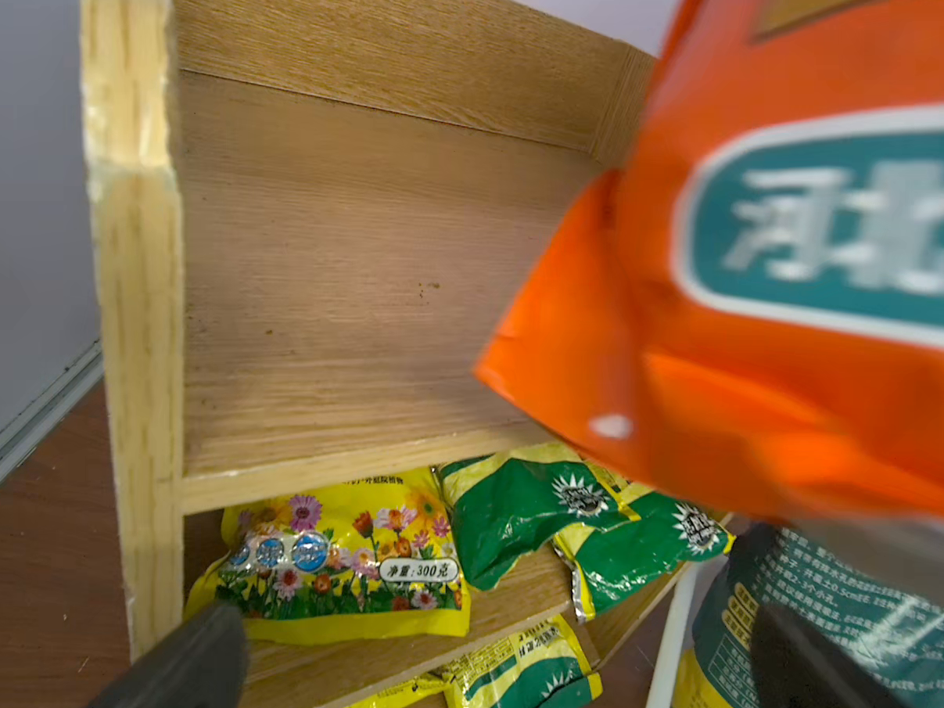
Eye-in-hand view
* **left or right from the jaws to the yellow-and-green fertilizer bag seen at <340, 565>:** left
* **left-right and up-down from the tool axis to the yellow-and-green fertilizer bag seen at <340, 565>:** left by 6.6 cm / down by 11.8 cm
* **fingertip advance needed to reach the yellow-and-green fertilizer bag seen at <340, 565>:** 9.7 cm
